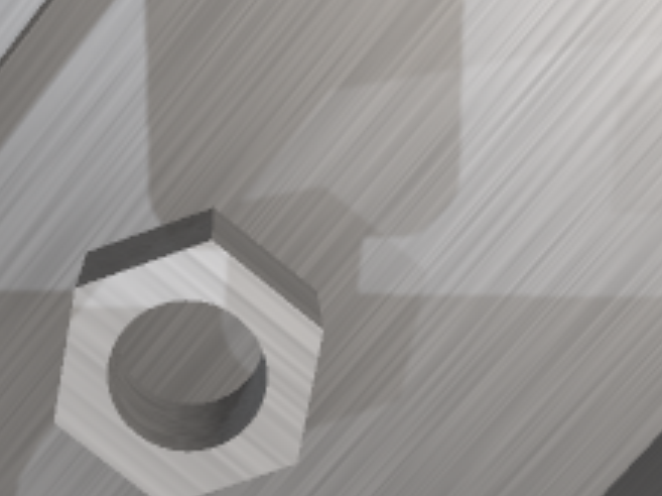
How far away from the viewer does pixel <557, 65> sit?
Options: 4.5 inches | 8.7 inches | 16.6 inches
8.7 inches
how far is the nut @ <179, 430> from the bin @ <533, 161> in real life
Options: 2.3 inches | 3.7 inches
2.3 inches
How far is the bin @ <533, 161> from where the picture was taken?
Options: 8.8 inches | 15.8 inches
8.8 inches
At what distance from the camera does the nut @ <179, 430> appear?
Options: 5.1 inches | 8.7 inches | 3.0 inches
8.7 inches
Check whether the distance from the camera to pixel <445, 464> exceeds 7 inches.
Options: No | Yes
Yes
Length of the straight line joining pixel <315, 195> and pixel <557, 65>?
Options: 0.7 inches | 2.7 inches | 1.4 inches
1.4 inches
Estimate, in the real 3D scene, the distance from pixel <201, 415> to pixel <506, 252>.
Options: 1.9 inches | 0.9 inches | 0.4 inches
1.9 inches
Next, the distance between pixel <343, 68> and pixel <445, 464>.
Options: 1.2 inches | 2.3 inches | 1.6 inches
2.3 inches
